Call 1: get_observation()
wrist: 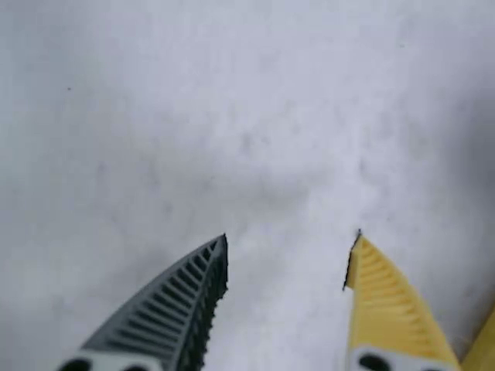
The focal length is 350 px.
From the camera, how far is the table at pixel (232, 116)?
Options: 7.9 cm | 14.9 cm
14.9 cm
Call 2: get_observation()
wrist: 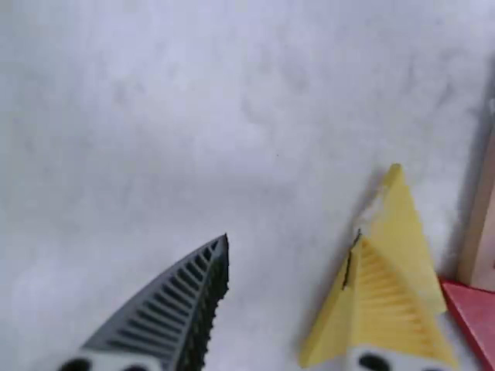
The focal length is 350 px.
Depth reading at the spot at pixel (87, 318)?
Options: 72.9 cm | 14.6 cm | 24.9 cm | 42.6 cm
14.6 cm
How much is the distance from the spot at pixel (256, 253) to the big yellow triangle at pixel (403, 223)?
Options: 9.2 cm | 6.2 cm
6.2 cm
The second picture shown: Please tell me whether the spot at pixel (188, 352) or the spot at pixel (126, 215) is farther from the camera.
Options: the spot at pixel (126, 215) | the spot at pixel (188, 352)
the spot at pixel (126, 215)
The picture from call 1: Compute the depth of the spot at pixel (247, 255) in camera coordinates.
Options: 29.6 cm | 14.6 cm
14.6 cm
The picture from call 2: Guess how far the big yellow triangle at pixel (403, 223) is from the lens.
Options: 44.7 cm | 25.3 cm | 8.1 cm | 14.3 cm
14.3 cm
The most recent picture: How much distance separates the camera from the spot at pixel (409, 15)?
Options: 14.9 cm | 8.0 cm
14.9 cm
